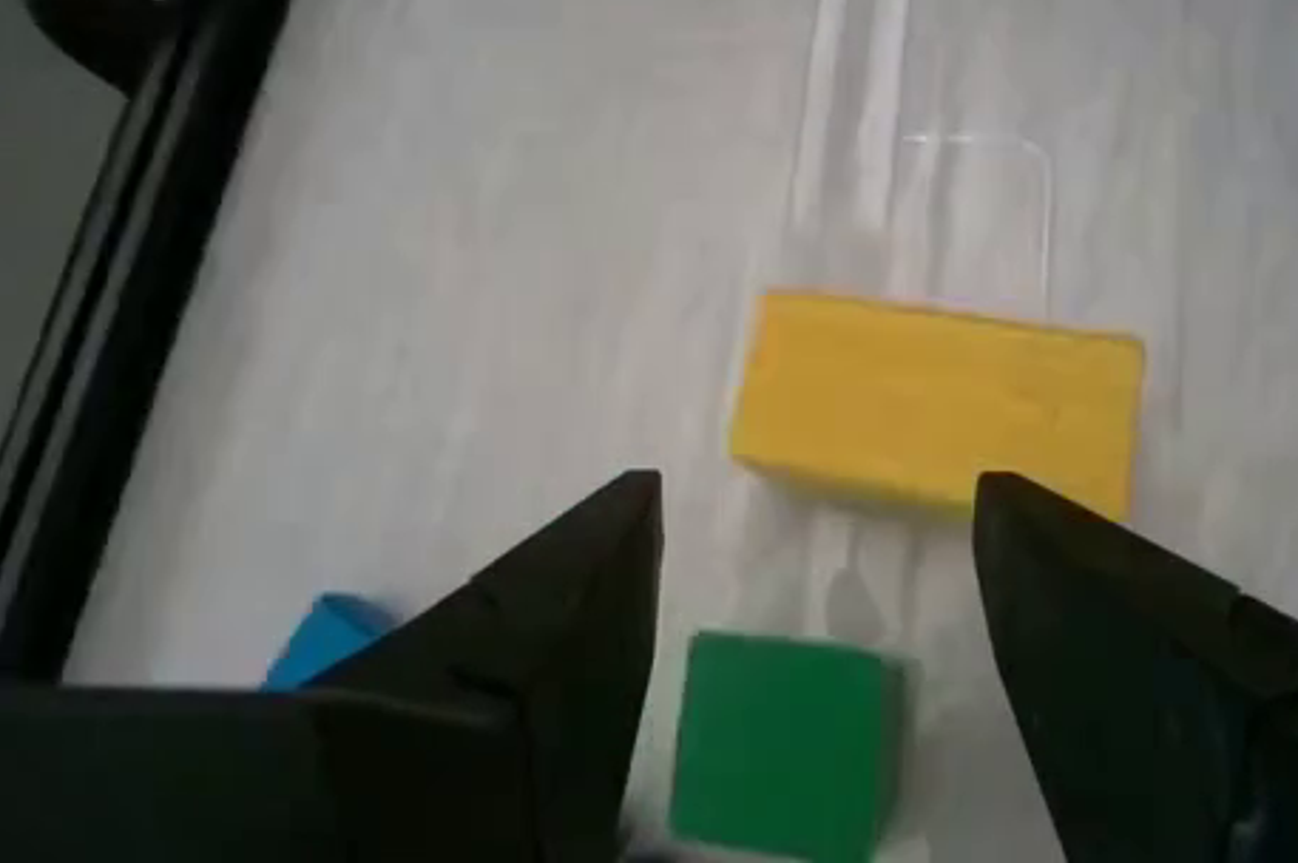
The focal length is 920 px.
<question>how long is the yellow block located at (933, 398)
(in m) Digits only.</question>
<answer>0.059</answer>
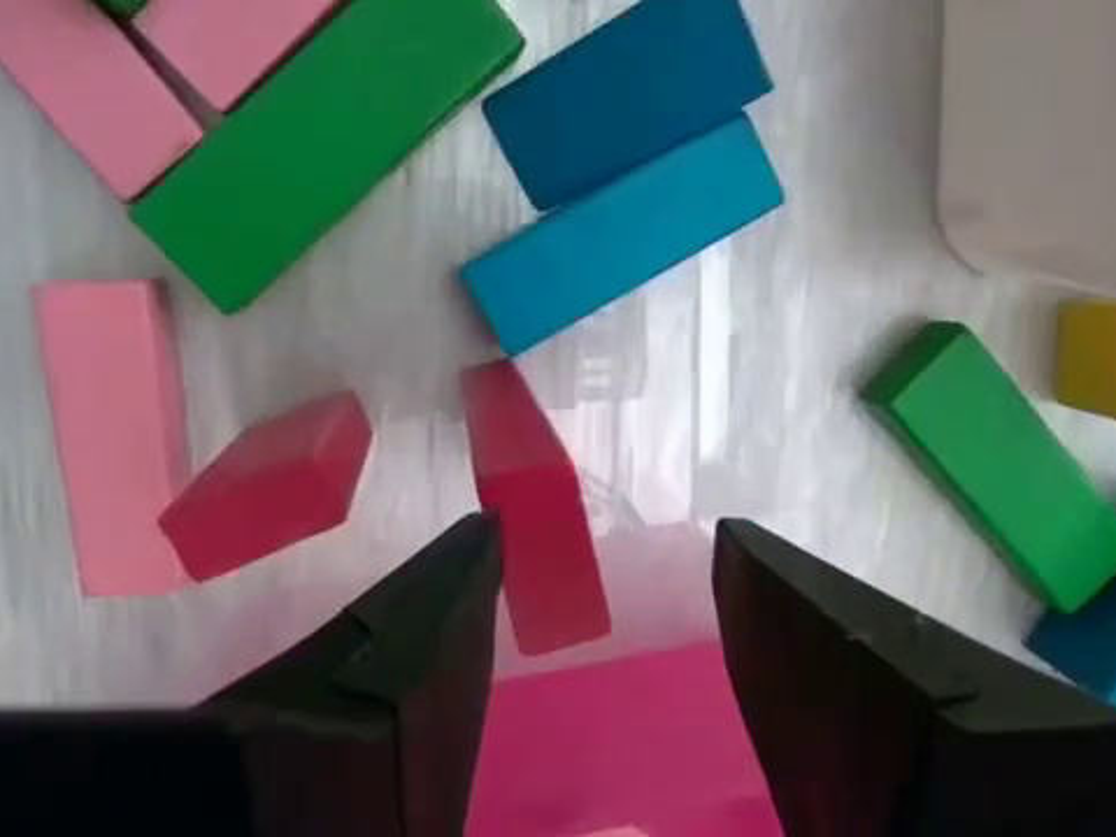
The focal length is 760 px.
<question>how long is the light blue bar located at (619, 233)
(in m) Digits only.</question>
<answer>0.075</answer>
